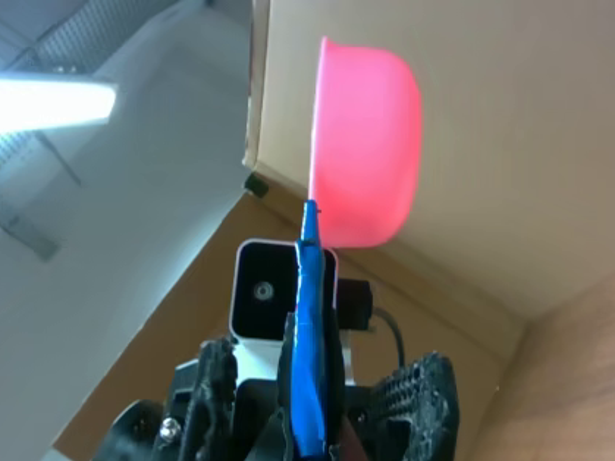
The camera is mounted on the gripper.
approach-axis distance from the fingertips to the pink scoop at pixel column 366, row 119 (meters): 0.070
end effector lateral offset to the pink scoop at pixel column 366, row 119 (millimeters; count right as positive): +16
